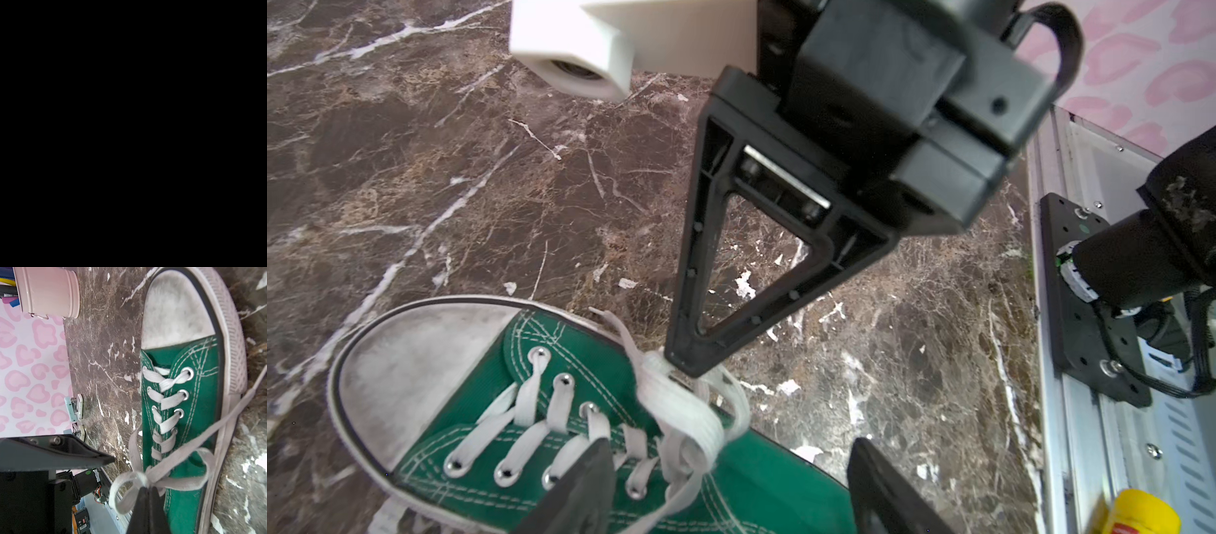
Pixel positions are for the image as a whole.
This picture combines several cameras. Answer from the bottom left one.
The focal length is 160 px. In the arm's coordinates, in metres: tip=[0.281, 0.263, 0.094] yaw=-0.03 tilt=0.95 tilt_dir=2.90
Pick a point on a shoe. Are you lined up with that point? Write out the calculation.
Shoe: at (193, 401)
Where the gripper would land if lowered vertically: (201, 461)
Gap right in the picture ≈ -0.011 m
Gap up in the picture ≈ 0.044 m
Picture right, in the arm's axes = (cos(yaw), sin(yaw)) = (cos(-0.03), sin(-0.03)) = (1.000, -0.030)
Picture up, in the arm's axes = (-sin(yaw), cos(yaw)) = (0.030, 1.000)
Move = gap right * picture right + gap up * picture up = -0.011 * (1.000, -0.030) + 0.044 * (0.030, 1.000) = (-0.010, 0.044) m
Goal = tip + move = (0.281, 0.263) + (-0.010, 0.044) = (0.271, 0.307) m
Distance to move = sqrt((-0.010)^2 + 0.044^2) = 0.045 m
Lined up (within 0.02 m)? 0.045 >= 0.02, so no
